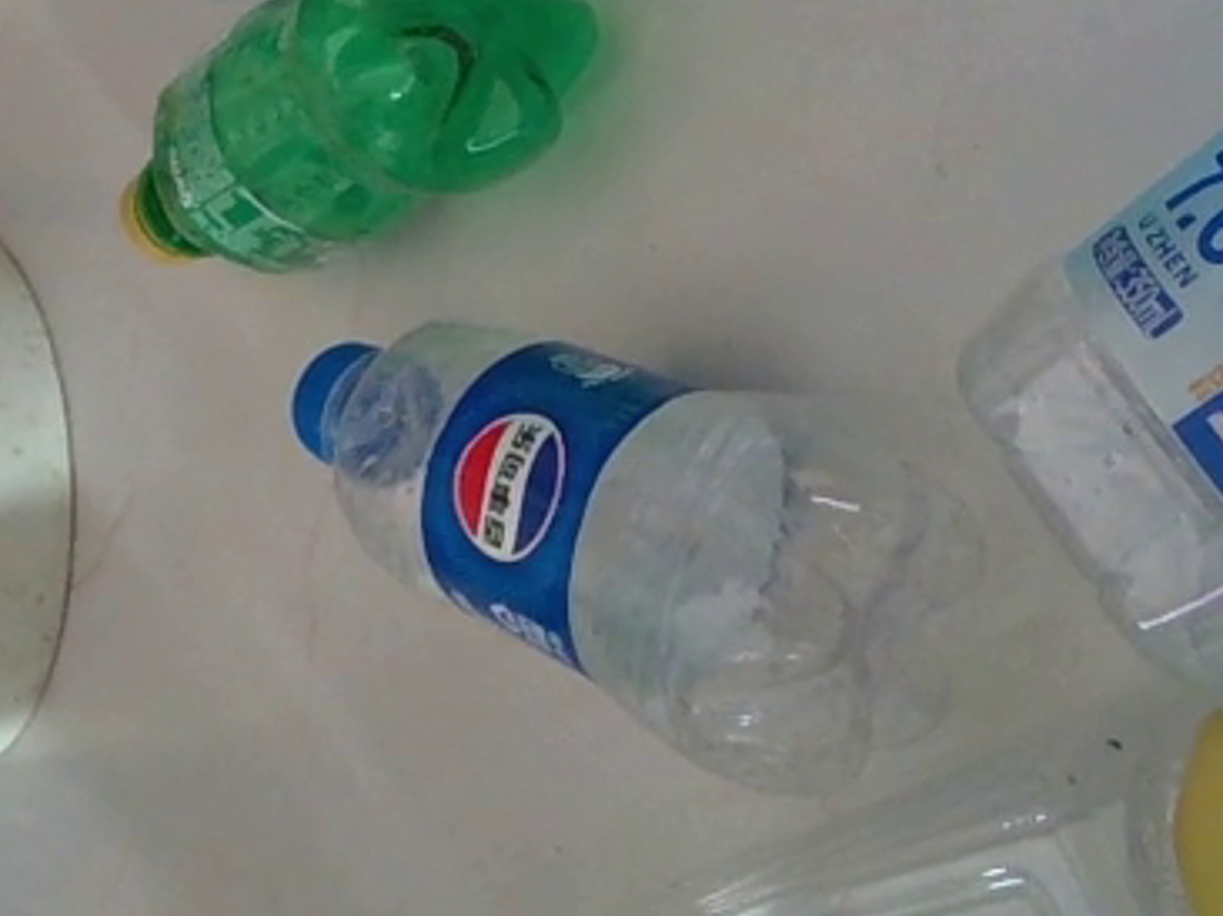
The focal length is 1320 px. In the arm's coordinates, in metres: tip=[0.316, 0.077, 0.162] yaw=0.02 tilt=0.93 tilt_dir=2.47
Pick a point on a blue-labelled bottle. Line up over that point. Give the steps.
Blue-labelled bottle: at (716, 553)
Spot straight below the gripper: (1088, 616)
Offset right in the image ~ -0.057 m
Offset up in the image ~ 0.003 m
Image right, in the arm's axes = (cos(yaw), sin(yaw)) = (cos(0.02), sin(0.02)) = (1.000, 0.020)
Image up, in the arm's axes = (-sin(yaw), cos(yaw)) = (-0.020, 1.000)
Move = offset right * image right + offset up * image up = -0.057 * (1.000, 0.020) + 0.003 * (-0.020, 1.000) = (-0.057, 0.002) m
New position = tip + move = (0.316, 0.077) + (-0.057, 0.002) = (0.259, 0.079) m
Distance to move = sqrt((-0.057)**2 + 0.002**2) = 0.057 m
Lined up to begin with (within 0.02 m)? 0.057 >= 0.02, so no
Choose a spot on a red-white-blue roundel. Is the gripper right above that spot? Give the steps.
Red-white-blue roundel: at (509, 476)
Spot straight below the gripper: (1088, 616)
Offset right in the image ~ -0.100 m
Offset up in the image ~ 0.013 m
Image right, in the arm's axes = (cos(yaw), sin(yaw)) = (cos(0.02), sin(0.02)) = (1.000, 0.020)
Image up, in the arm's axes = (-sin(yaw), cos(yaw)) = (-0.020, 1.000)
Move = offset right * image right + offset up * image up = -0.100 * (1.000, 0.020) + 0.013 * (-0.020, 1.000) = (-0.100, 0.011) m
New position = tip + move = (0.316, 0.077) + (-0.100, 0.011) = (0.216, 0.088) m
Distance to move = sqrt((-0.100)**2 + 0.011**2) = 0.101 m
Lined up (within 0.02 m)? 0.101 >= 0.02, so no
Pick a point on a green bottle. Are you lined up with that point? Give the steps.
Green bottle: at (412, 68)
Spot straight below the gripper: (1088, 616)
Offset right in the image ~ -0.127 m
Offset up in the image ~ 0.090 m
Image right, in the arm's axes = (cos(yaw), sin(yaw)) = (cos(0.02), sin(0.02)) = (1.000, 0.020)
Image up, in the arm's axes = (-sin(yaw), cos(yaw)) = (-0.020, 1.000)
Move = offset right * image right + offset up * image up = -0.127 * (1.000, 0.020) + 0.090 * (-0.020, 1.000) = (-0.129, 0.087) m
New position = tip + move = (0.316, 0.077) + (-0.129, 0.087) = (0.187, 0.164) m
Distance to move = sqrt((-0.129)**2 + 0.087**2) = 0.156 m
Lined up (within 0.02 m)? 0.156 >= 0.02, so no
